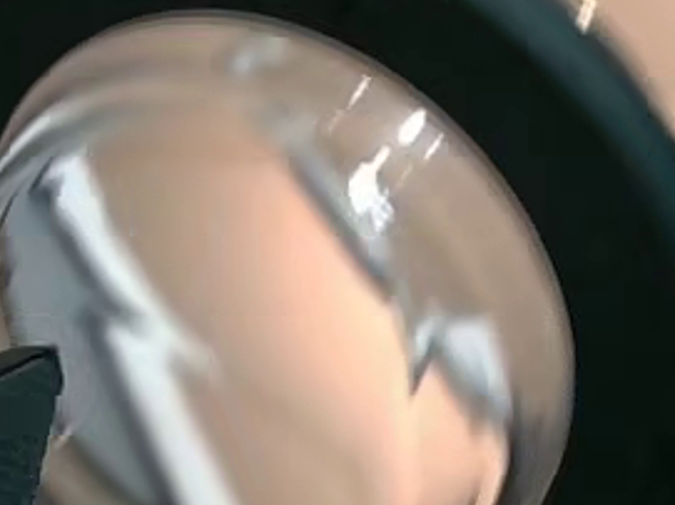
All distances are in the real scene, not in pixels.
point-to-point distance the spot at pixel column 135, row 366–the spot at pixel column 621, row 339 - 20.7 centimeters
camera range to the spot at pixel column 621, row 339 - 36.1 centimeters
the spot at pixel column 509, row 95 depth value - 33.8 centimeters
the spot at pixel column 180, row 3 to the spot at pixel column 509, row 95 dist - 13.2 centimeters
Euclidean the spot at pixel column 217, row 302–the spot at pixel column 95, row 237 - 5.8 centimeters
